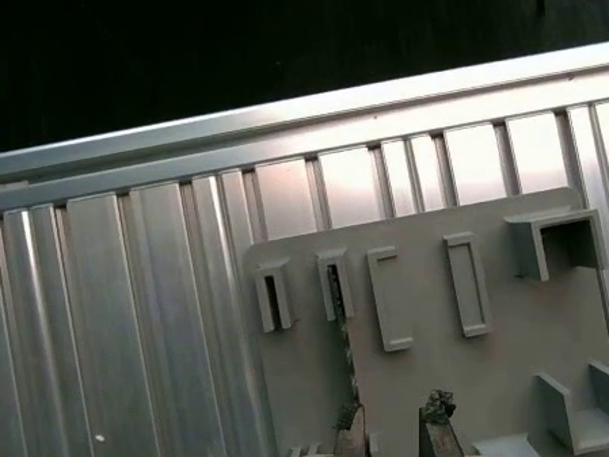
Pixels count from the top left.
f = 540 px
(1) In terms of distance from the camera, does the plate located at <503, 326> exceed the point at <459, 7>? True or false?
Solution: false
